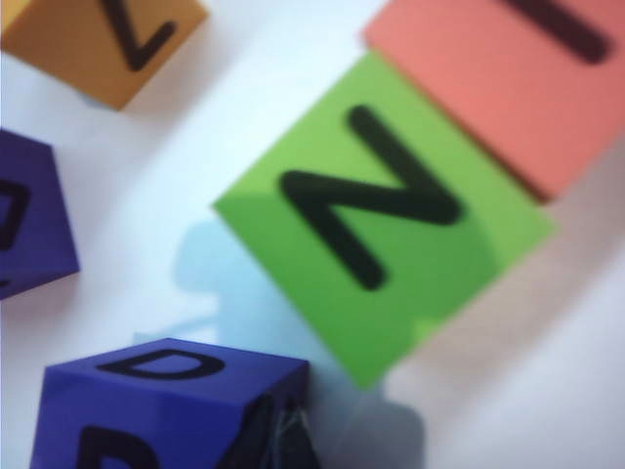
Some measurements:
| dist the red block seen at (508, 79) to the surface at (27, 63) | 13 cm. |
| distance from camera to the red block seen at (508, 79) | 8 cm. |
| distance from camera to the surface at (320, 74) | 15 cm. |
